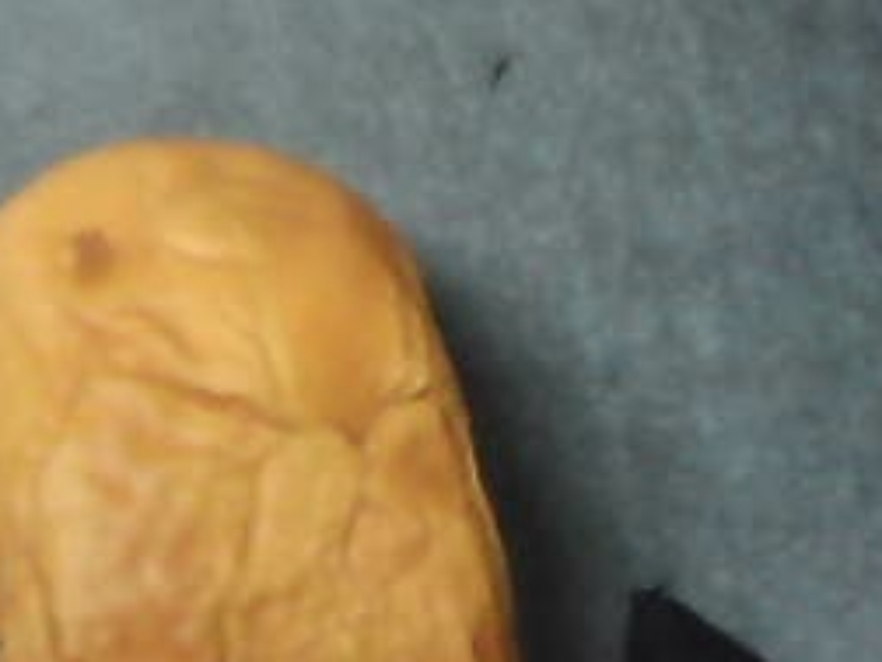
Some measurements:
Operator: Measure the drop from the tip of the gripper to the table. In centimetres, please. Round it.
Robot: The tips are 5 cm up.
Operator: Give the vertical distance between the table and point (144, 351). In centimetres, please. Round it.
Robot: It's 5 cm up.
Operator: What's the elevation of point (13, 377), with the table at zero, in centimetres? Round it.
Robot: It's 4 cm up.
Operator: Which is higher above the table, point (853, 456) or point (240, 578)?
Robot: Point (240, 578) is higher.
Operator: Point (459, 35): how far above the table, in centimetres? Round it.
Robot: Its height is 0 cm.
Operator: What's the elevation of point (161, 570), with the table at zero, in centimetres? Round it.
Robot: It's 5 cm up.
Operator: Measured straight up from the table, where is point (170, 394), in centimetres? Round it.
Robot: Its height is 5 cm.
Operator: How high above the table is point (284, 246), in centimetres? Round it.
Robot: It's 4 cm up.
